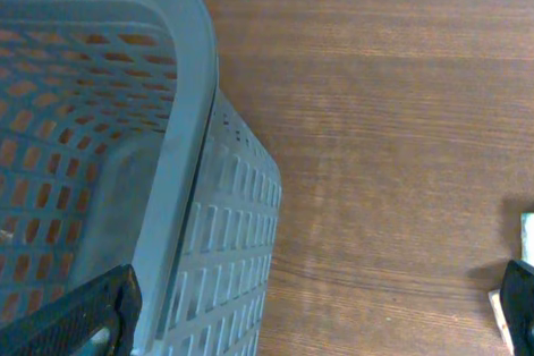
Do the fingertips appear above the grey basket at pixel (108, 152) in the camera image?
No.

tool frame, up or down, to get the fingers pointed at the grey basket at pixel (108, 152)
Down.

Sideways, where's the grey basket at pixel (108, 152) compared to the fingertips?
Left 258 millimetres.

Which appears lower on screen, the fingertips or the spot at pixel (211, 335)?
The spot at pixel (211, 335).

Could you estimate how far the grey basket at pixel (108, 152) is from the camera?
Around 439 millimetres.

